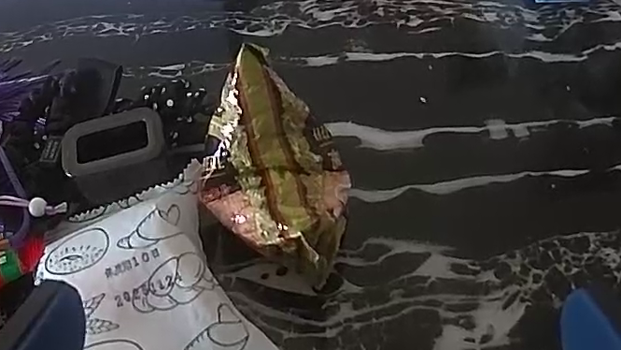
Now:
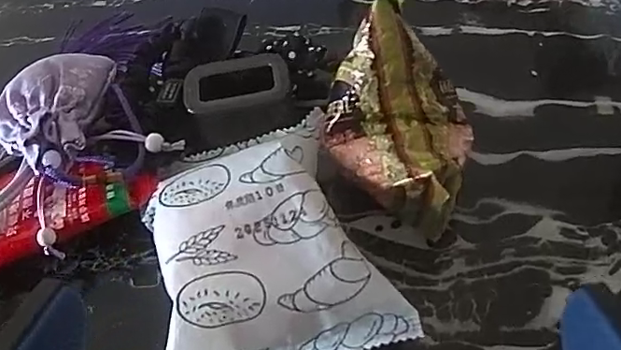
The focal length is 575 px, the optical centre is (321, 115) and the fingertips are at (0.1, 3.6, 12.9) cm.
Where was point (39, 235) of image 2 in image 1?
out of view
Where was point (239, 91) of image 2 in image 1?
[114, 150]
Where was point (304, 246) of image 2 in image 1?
[181, 312]
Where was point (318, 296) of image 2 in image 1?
out of view
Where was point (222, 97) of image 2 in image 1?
[98, 158]
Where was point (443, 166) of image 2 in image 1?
[314, 222]
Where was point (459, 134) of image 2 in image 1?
[336, 182]
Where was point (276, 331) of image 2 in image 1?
out of view
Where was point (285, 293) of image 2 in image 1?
out of view
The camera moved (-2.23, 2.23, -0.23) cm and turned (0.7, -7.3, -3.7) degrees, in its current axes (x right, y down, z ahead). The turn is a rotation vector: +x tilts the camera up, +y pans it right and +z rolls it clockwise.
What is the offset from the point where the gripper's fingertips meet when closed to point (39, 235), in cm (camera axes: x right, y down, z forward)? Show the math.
In image 1: out of view, so can't triangulate
Depth ≈ 21.0 cm
Right of the camera ≈ -11.5 cm
Down from the camera ≈ 4.9 cm
Offset = (right, down, depth) − fingertips = (-11.5, 4.9, 21.0) − (0.1, 3.6, 12.9) = (-11.6, 1.3, 8.1) cm
If I closed now, would that point be between the fingertips? no
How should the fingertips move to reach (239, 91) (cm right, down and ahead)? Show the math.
In image 1: (114, 150)
Lens distortion: small
Corrected for the turn = (114, 150) rotated by (-0.7, 7.3, 3.7) degrees = (191, 145)
Disparity in y = 145 − 91 = 54 px
Pixels from centre = 145 − 115 = 30 px
Depth = (focal length × move down − pixels from centre × move ahead) ÷ disparity = (575 × 2.23 − 30 × (-0.23)) ÷ 54 = (1282.25 − (-6.9)) ÷ 54 = 1289.15 ÷ 54 = 23.9 cm
Right of the camera = (x − centre x) × depth ÷ focal length = (239 − 321) × 23.9 ÷ 575 = -3.4 cm
Down from the camera = (y − centre y) × depth ÷ focal length = (91 − 115) × 23.9 ÷ 575 = -1.0 cm
Offset = (right, down, depth) − fingertips = (-3.4, -1.0, 23.9) − (0.1, 3.6, 12.9) = (-3.5, -4.6, 11.0) cm
If I closed now, would that point be between the fingertips? no
